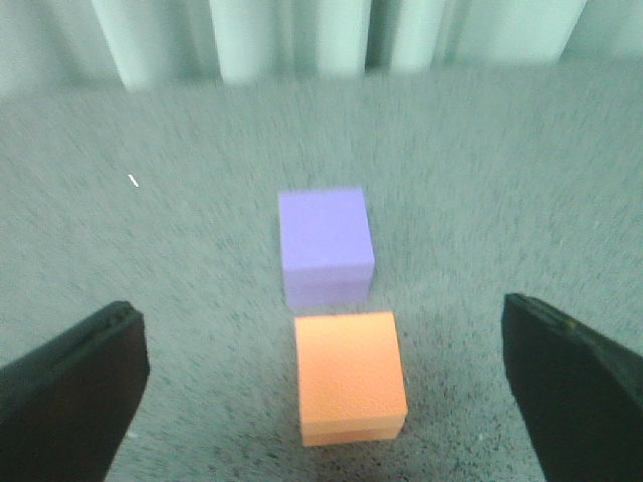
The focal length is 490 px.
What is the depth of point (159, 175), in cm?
43.3
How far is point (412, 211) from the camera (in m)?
0.414
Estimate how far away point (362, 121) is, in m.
0.471
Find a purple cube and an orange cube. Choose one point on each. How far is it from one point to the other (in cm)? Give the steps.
Purple cube: at (327, 246), depth ≈ 32.3 cm
Orange cube: at (352, 379), depth ≈ 27.3 cm
Gap across the image ≈ 7.2 cm
Depth gap = 32.3 - 27.3 = 5.0 cm
Total distance = sqrt(gap across the image^2 + depth gap^2) = sqrt(7.2^2 + 5.0^2) = 8.8 cm
